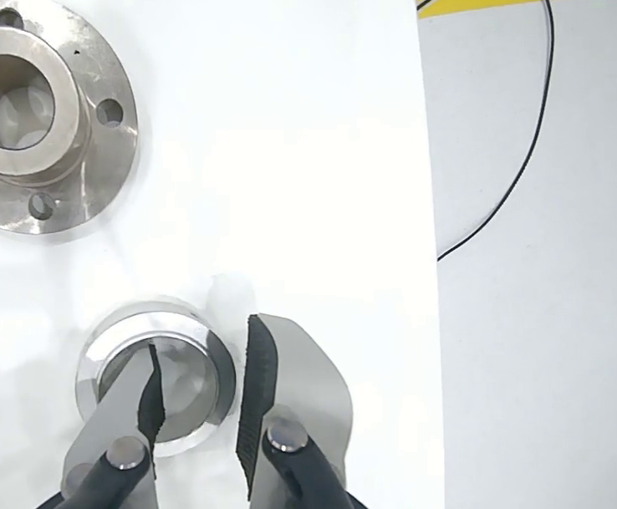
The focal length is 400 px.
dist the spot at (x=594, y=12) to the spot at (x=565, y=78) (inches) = 6.5
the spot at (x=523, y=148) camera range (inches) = 36.8
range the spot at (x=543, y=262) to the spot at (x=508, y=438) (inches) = 16.3
